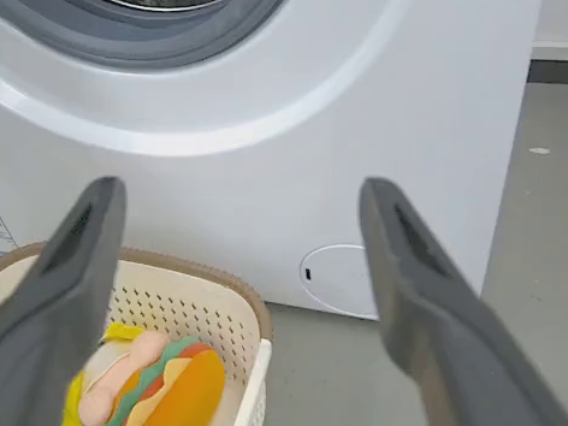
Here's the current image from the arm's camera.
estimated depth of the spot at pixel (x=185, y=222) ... 59.1cm
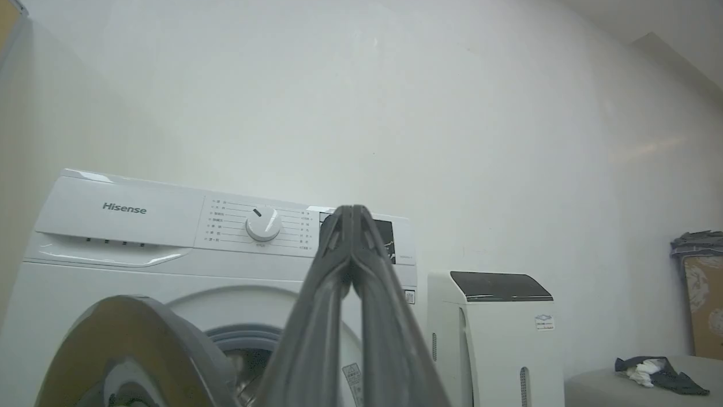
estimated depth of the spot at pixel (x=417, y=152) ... 106.0cm
